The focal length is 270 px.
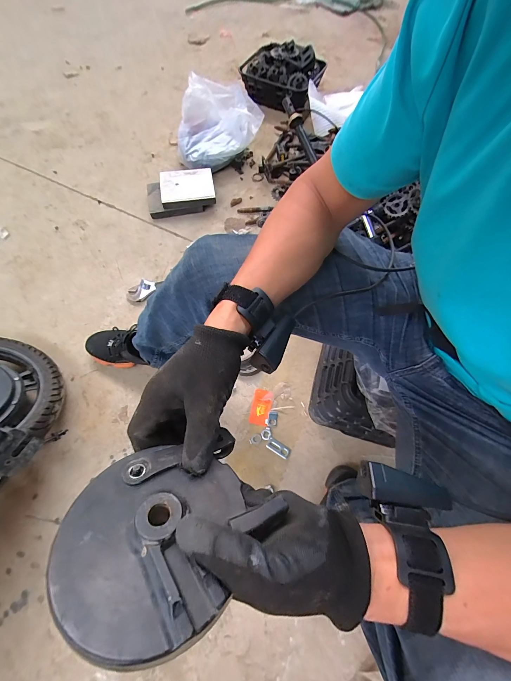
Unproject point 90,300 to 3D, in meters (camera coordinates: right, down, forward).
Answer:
(-0.510, -0.125, 0.830)

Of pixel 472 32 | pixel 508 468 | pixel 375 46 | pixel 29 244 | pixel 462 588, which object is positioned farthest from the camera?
pixel 375 46

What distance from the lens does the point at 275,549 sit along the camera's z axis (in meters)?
0.173

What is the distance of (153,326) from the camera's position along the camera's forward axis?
20.78 inches

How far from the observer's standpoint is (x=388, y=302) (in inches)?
15.28

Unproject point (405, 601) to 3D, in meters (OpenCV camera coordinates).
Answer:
(0.100, 0.175, 0.179)

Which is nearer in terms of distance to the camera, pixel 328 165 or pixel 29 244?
pixel 328 165

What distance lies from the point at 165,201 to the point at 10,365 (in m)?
0.671

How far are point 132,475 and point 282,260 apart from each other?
249 mm

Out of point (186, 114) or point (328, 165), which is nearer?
point (328, 165)

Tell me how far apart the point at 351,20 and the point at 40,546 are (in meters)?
2.682

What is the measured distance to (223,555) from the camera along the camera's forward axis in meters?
0.159

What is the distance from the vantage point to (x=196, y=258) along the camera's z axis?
0.362 m

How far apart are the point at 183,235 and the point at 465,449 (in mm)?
932

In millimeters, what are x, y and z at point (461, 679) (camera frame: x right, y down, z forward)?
(145, 239, 189)

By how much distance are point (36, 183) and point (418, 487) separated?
58.12 inches

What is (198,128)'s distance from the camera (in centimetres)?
101.3

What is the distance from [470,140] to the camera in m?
0.182

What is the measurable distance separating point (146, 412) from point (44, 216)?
3.611ft

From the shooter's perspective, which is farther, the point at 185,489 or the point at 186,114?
the point at 186,114

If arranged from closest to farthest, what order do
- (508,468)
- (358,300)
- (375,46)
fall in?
(508,468), (358,300), (375,46)

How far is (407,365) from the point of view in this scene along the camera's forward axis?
392mm

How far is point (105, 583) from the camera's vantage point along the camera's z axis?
0.517 ft
